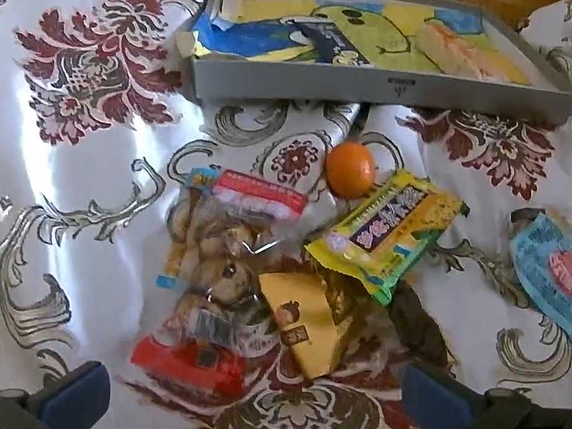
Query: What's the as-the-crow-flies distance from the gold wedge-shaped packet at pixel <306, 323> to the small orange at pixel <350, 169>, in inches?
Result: Approximately 4.2 in
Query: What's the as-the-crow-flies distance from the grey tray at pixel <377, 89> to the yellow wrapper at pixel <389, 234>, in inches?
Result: Approximately 5.8 in
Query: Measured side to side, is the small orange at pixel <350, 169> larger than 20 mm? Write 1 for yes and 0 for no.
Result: 1
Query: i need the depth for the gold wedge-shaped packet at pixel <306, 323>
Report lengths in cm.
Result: Approximately 23.6 cm
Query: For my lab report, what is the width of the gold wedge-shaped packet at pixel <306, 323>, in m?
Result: Approximately 0.039 m
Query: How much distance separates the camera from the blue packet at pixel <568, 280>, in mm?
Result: Approximately 242 mm
